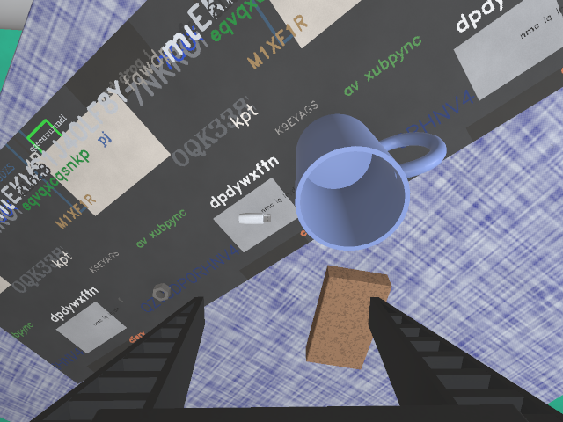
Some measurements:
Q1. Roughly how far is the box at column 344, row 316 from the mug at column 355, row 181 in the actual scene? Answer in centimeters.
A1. I get 14.3 cm.

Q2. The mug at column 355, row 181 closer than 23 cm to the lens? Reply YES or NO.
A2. NO

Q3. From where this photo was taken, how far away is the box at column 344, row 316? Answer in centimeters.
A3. About 35.8 cm from the camera.

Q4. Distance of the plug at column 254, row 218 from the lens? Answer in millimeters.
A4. Maybe 328 mm.

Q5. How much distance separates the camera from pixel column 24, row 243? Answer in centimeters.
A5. About 36.1 cm.

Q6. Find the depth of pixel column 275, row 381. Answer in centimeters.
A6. 43.4 cm from the camera.

